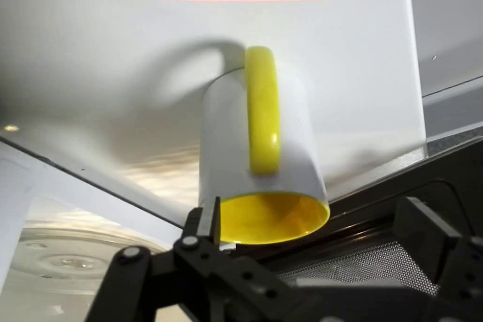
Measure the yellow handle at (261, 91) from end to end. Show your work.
Real size ≈ 7.2 cm
Edges: (259, 46), (267, 173)
Size in pixels = √((267 - 259)² + (173 - 46)²) = 127 px
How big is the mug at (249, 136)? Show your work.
Real size ≈ 12.2 cm
Edges: (236, 70), (271, 242)
Size in pixels = √((271 - 236)² + (242 - 70)²) = 176 px
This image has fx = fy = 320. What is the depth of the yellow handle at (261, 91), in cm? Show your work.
Distance from the camera = focal length · real size / size in pixels = 320 · 7.2 / 127 = 18.1 cm
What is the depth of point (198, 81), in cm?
22.4
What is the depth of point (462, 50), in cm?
45.3
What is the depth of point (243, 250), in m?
0.459
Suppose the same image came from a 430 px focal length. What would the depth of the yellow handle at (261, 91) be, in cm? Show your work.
Distance from the camera = focal length · real size / size in pixels = 430 · 7.2 / 127 = 24.4 cm
